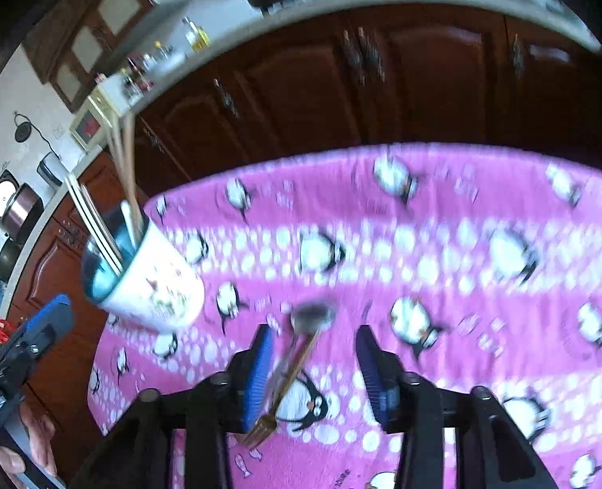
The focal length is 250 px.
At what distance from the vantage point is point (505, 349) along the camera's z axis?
0.127m

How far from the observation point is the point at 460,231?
0.189 meters

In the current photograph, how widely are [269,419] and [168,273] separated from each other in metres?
0.174

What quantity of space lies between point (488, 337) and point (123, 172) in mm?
353

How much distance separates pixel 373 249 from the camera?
8.95 inches

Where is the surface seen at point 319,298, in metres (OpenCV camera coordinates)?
(0.017, 0.049, 0.221)

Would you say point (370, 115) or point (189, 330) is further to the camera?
point (370, 115)

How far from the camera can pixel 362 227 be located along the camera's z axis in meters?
0.240

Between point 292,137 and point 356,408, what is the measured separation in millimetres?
758

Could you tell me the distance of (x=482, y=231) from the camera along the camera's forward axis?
0.584ft

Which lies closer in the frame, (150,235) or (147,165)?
(150,235)

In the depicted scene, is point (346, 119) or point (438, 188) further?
point (346, 119)

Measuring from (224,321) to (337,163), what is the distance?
20.8 centimetres

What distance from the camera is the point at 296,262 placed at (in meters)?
0.256

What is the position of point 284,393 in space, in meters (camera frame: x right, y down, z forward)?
(-0.015, 0.123, 0.177)

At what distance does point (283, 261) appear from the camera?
26.3cm

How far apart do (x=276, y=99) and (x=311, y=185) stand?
52.8 cm

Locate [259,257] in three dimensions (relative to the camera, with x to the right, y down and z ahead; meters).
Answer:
(-0.048, 0.015, 0.280)

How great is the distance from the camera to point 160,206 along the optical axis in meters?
0.399

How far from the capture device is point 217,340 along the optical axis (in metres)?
0.235

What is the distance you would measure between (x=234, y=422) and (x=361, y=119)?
2.411 ft

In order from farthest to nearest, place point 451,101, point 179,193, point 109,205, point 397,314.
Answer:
point 109,205 → point 451,101 → point 179,193 → point 397,314

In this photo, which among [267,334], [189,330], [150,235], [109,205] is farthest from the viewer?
[109,205]
